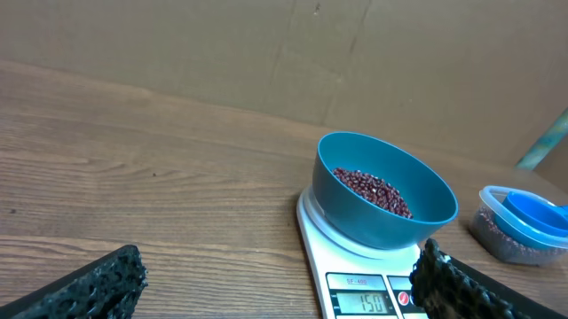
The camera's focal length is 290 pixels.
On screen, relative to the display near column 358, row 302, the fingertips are higher.
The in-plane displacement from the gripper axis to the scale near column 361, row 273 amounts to 8.1 cm to the right and 16.8 cm down.
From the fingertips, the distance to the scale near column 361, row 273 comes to 23.8 cm.
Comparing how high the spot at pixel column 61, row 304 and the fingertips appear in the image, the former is lower.
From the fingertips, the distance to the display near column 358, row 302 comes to 21.8 cm.
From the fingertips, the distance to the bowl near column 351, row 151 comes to 32.8 cm.
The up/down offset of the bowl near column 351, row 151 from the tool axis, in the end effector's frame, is 9.5 cm down.
